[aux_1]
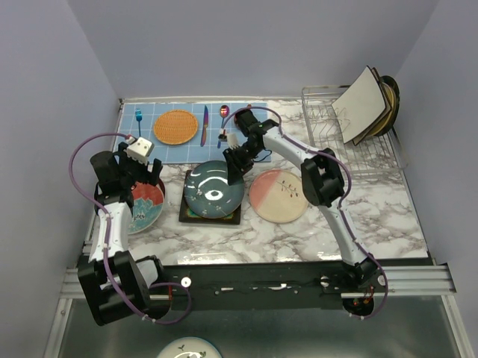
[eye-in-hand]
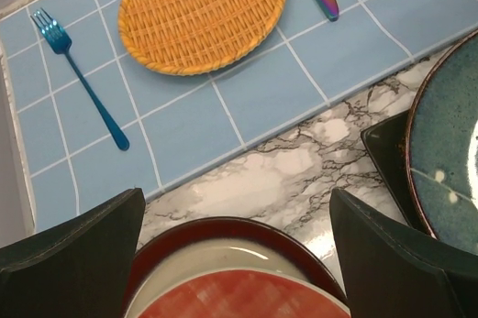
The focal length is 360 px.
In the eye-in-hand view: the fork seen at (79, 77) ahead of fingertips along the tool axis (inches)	9
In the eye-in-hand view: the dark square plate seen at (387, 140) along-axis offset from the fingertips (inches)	4
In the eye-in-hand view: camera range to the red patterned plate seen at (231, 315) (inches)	10
